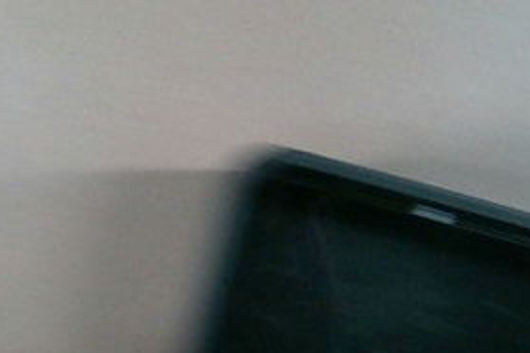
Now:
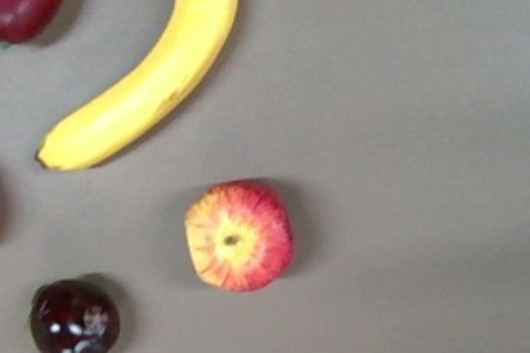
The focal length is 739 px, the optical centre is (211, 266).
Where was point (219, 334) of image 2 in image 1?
out of view
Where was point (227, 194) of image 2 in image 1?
out of view
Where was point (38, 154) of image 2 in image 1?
out of view
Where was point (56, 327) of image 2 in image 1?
out of view
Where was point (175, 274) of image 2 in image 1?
out of view
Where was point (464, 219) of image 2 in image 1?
[20, 305]
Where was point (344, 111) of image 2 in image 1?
out of view
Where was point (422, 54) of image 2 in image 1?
out of view
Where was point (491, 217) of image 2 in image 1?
[61, 306]
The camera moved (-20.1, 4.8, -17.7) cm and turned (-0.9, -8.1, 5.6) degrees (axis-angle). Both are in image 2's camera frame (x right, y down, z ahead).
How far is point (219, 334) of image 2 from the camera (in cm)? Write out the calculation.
Same point in image 1: out of view, so can't triangulate
Estimated depth: about 52.5 cm
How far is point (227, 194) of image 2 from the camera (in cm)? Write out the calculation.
Same point in image 1: out of view, so can't triangulate
Estimated depth: about 44.4 cm
